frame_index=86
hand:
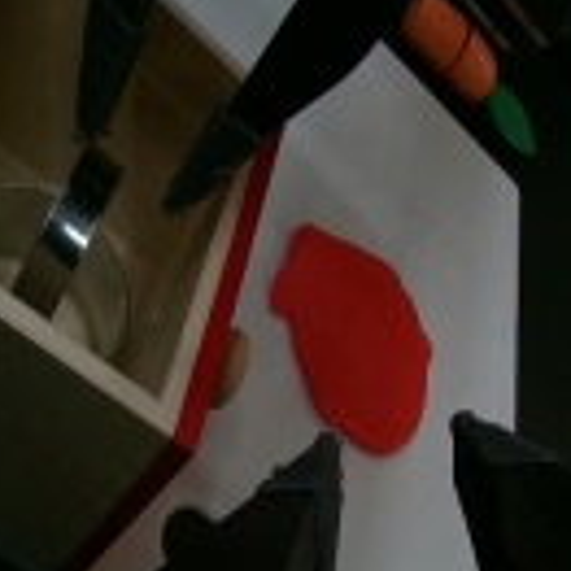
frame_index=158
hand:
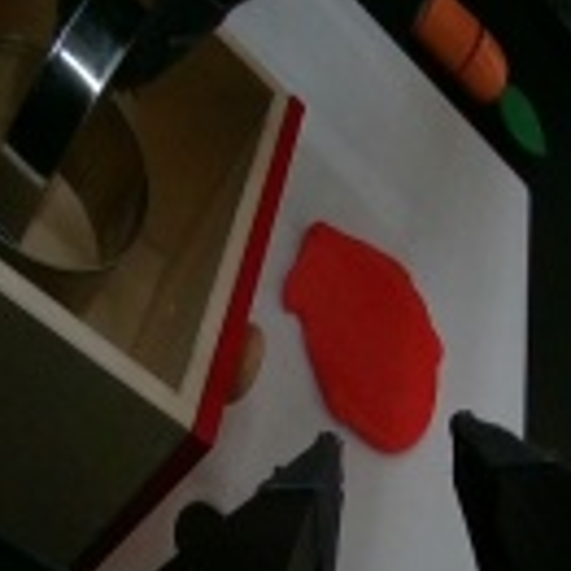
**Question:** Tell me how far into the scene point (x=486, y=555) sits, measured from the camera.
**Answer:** around 0.121 m

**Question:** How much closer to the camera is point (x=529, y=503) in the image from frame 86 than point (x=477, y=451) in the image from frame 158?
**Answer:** 0.026 m

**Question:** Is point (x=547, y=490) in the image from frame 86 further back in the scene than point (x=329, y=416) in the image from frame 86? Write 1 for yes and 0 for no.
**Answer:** 0

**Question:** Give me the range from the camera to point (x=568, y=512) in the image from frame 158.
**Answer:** around 0.091 m

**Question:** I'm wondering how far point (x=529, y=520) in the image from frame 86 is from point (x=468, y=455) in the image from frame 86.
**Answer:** around 0.034 m

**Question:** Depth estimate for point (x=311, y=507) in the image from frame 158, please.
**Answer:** around 0.108 m

